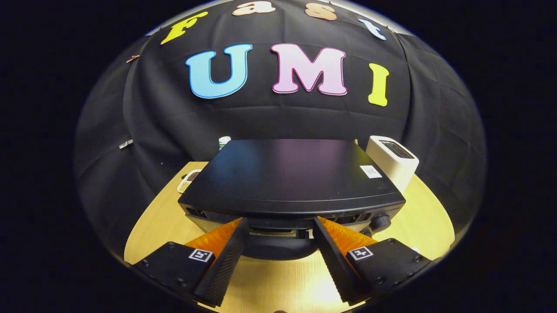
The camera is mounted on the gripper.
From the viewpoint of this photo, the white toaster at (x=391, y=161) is thirty-three centimetres away.
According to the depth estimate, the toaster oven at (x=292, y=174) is twenty centimetres from the camera.
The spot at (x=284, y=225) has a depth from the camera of fourteen centimetres.
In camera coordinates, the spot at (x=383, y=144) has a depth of thirty-nine centimetres.
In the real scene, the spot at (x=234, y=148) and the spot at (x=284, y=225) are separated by twenty centimetres, point to point.
